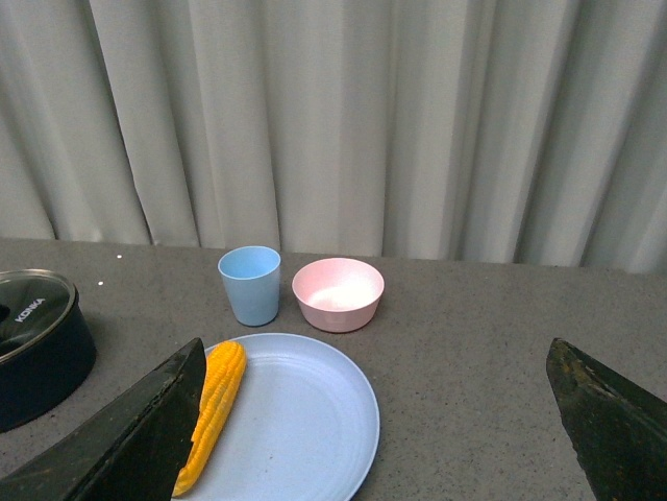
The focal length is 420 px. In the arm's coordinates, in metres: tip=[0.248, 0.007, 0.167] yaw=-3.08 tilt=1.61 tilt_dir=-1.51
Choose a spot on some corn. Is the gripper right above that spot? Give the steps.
Corn: at (225, 362)
Where the gripper would land: below the image
Offset right in the image ≈ -0.127 m
Offset up in the image ≈ 0.245 m
Image right, in the arm's axes = (cos(yaw), sin(yaw)) = (cos(-3.08), sin(-3.08)) = (-0.998, -0.062)
Image up, in the arm's axes = (-sin(yaw), cos(yaw)) = (0.062, -0.998)
Move = offset right × image right + offset up × image up = -0.127 × (-0.998, -0.062) + 0.245 × (0.062, -0.998) = (0.142, -0.237) m
Goal = tip + move = (0.248, 0.007) + (0.142, -0.237) = (0.390, -0.230) m
Distance to move = √(0.142² + (-0.237)²) = 0.276 m
Lined up (within 0.02 m)? 0.276 ≥ 0.02, so no
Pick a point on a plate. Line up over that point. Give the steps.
Plate: at (299, 437)
Where the gripper would land: below the image
Offset right in the image ≈ -0.049 m
Offset up in the image ≈ 0.188 m
Image right, in the arm's axes = (cos(yaw), sin(yaw)) = (cos(-3.08), sin(-3.08)) = (-0.998, -0.062)
Image up, in the arm's axes = (-sin(yaw), cos(yaw)) = (0.062, -0.998)
Move = offset right × image right + offset up × image up = -0.049 × (-0.998, -0.062) + 0.188 × (0.062, -0.998) = (0.061, -0.185) m
Goal = tip + move = (0.248, 0.007) + (0.061, -0.185) = (0.309, -0.178) m
Distance to move = √(0.061² + (-0.185)²) = 0.195 m
Already lined up (within 0.02 m)? 0.195 ≥ 0.02, so no
